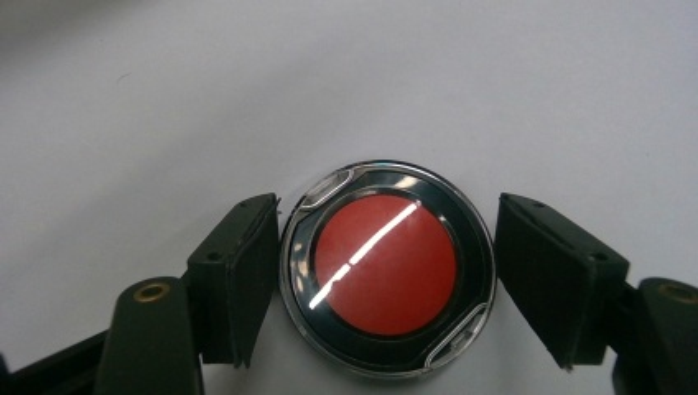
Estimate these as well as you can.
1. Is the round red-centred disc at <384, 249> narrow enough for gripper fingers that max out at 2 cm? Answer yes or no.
no
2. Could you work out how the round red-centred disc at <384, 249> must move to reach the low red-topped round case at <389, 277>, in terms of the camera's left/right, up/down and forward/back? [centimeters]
right 0.1 cm, then down 0.6 cm, then back 0.2 cm
